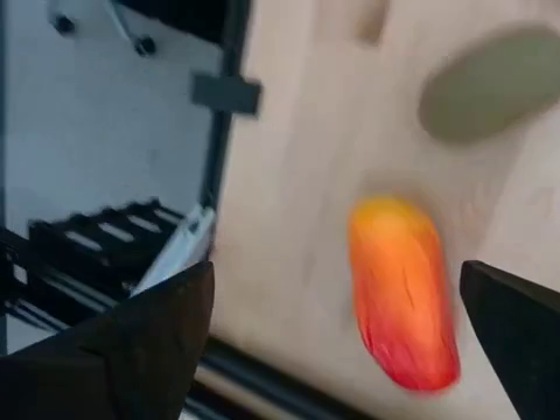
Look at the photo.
How far left or right should I steer the arm to line up with the oblong red-orange-yellow fruit? No need to be exact.
right by 4 cm
Looking at the wrist feed, should the fingers be moved up or down to point at the oblong red-orange-yellow fruit?
down
What is the projected distance from the fingertips to the oblong red-orange-yellow fruit along the approach direction? No need to be exact.
7 cm
